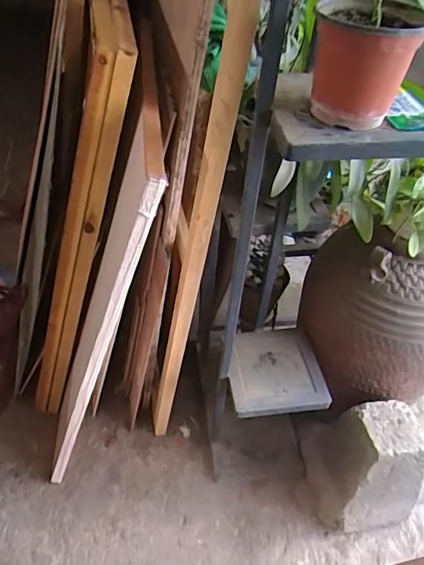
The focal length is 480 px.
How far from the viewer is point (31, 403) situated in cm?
130.6

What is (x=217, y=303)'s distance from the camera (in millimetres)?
1346

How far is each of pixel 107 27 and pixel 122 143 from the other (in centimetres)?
26.2

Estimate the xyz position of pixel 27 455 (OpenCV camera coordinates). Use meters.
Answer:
(-0.465, 0.438, 1.224)

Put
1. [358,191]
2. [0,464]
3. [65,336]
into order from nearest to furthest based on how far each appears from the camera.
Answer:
[358,191] → [65,336] → [0,464]

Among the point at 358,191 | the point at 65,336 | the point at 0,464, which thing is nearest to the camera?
the point at 358,191

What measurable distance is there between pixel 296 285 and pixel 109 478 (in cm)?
88.7

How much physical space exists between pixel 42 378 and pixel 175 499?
45.2cm

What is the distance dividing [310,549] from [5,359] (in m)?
0.944

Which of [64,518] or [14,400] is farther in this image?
[14,400]

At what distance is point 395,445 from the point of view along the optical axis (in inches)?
38.92

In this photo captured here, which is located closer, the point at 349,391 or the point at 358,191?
the point at 358,191

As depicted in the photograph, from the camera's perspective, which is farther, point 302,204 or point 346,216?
point 346,216

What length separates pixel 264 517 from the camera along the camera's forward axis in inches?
45.42

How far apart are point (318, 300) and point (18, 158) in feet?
4.544

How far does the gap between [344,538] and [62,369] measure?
778 millimetres

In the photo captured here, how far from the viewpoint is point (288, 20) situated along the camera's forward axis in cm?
92.4

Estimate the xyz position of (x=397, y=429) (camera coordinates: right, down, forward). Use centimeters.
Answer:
(38.5, 30.5, 102.1)

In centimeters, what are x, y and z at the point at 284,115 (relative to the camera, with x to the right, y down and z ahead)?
(9.4, -21.7, 62.4)

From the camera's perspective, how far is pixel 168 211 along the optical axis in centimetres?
87.9

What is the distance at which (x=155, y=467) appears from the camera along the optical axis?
1231 millimetres

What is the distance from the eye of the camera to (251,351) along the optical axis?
1.104m

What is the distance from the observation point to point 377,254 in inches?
37.78
